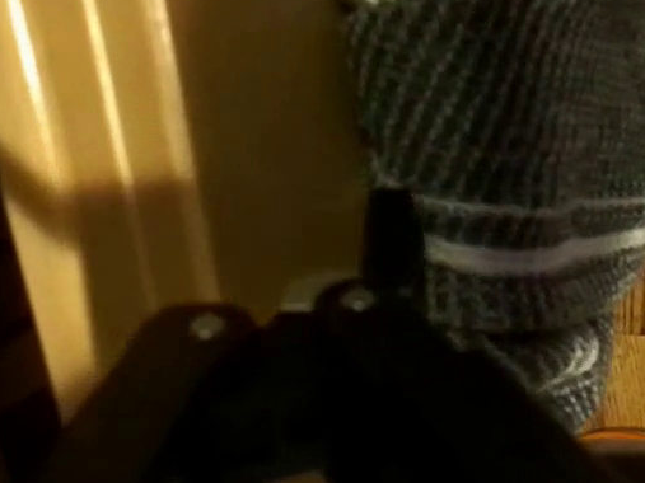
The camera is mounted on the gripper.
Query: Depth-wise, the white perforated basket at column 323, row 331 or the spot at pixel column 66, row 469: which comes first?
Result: Can't see any white perforated basket.
